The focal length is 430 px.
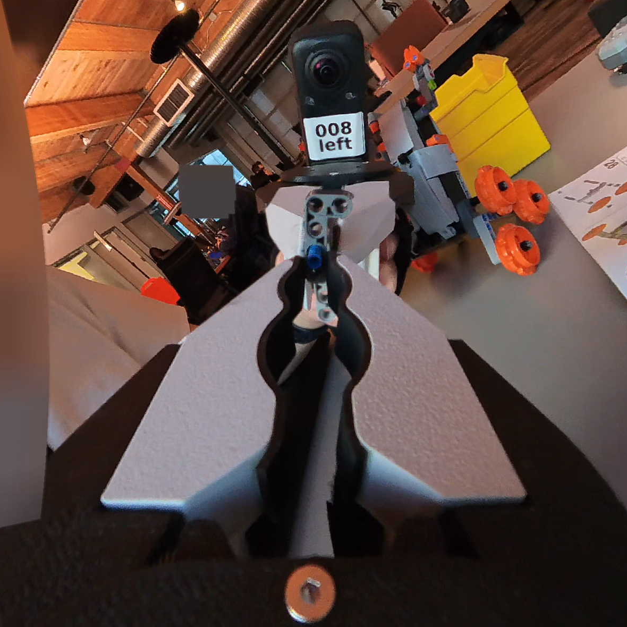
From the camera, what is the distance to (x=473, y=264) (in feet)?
1.255

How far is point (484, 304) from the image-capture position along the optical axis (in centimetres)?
32.4

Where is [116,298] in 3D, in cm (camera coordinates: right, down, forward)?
(-19.0, -1.7, 41.6)

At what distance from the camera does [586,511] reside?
0.063 m

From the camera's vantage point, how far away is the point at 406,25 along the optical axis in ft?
8.100

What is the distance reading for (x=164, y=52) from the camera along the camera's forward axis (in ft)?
8.653

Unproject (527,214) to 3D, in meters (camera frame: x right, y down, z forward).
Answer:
(0.168, -0.079, 0.329)

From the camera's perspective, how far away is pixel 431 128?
0.345m

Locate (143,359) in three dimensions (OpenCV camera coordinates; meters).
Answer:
(-0.159, 0.041, 0.406)

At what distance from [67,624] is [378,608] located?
3.5 cm

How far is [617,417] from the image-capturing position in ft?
0.620

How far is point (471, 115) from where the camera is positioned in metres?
0.419

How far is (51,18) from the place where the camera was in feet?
8.495
